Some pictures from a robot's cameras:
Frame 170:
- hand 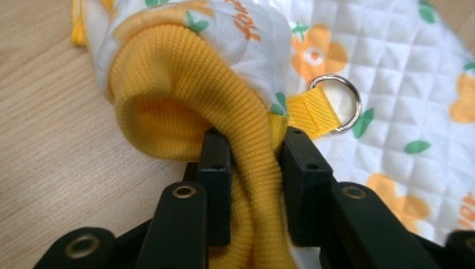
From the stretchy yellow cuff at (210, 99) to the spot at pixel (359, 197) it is 47 millimetres.
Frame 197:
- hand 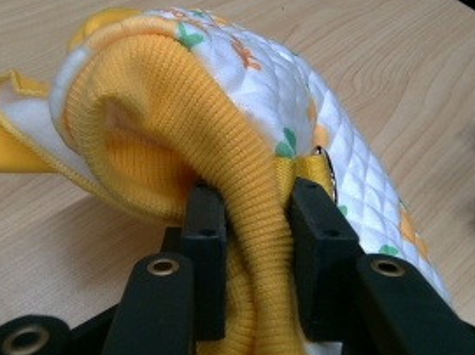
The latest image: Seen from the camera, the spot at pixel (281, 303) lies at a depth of 85 millimetres.
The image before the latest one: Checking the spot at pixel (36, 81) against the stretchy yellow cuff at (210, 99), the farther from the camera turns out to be the spot at pixel (36, 81).
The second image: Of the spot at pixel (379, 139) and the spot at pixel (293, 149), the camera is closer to the spot at pixel (293, 149).
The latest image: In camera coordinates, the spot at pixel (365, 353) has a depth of 70 millimetres.
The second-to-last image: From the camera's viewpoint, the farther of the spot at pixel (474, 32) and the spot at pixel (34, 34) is the spot at pixel (474, 32).
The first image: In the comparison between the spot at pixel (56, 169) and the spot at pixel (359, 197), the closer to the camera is the spot at pixel (359, 197).
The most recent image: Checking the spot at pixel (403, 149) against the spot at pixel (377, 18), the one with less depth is the spot at pixel (403, 149).
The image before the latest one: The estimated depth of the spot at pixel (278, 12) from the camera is 103 millimetres.
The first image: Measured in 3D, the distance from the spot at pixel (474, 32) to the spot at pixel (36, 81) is 225 millimetres.
